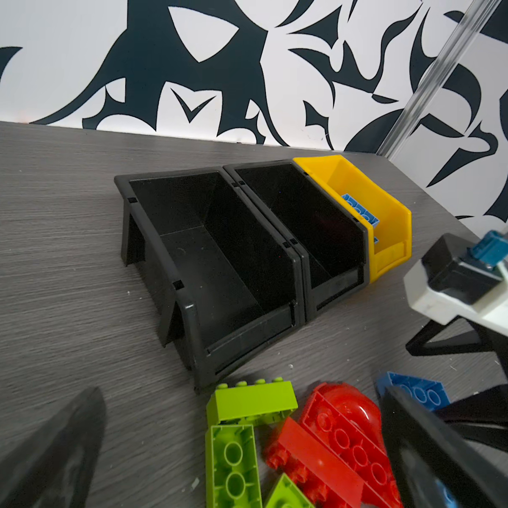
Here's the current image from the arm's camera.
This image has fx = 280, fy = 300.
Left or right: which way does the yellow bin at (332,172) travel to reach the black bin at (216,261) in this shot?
left
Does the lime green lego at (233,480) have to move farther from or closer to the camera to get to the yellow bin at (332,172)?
farther
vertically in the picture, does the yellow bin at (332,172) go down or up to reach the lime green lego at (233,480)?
down
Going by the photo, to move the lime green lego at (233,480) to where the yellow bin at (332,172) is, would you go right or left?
right
